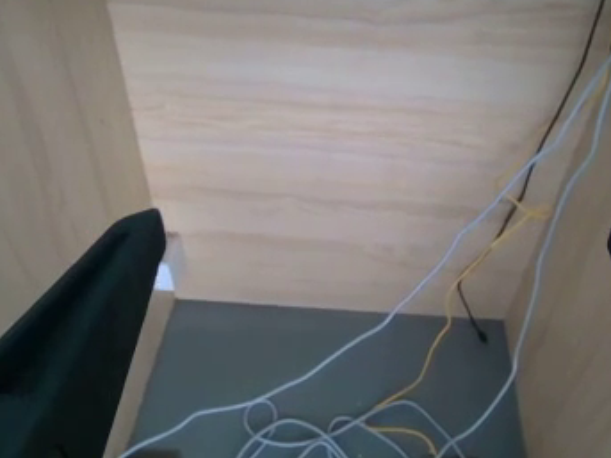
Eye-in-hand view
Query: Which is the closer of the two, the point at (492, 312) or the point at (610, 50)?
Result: the point at (610, 50)
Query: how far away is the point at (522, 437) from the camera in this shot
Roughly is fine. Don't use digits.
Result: one hundred eight centimetres
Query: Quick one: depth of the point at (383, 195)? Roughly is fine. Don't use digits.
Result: one hundred five centimetres
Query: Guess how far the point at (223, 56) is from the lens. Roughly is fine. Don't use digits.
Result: ninety centimetres
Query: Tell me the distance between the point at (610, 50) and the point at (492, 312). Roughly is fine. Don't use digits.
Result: sixty centimetres
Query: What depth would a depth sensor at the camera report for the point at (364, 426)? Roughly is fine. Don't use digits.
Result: one hundred ten centimetres
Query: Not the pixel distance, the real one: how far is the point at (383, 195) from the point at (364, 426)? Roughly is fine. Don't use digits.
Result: forty-three centimetres
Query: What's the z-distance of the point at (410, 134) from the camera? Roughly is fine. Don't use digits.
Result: ninety-seven centimetres
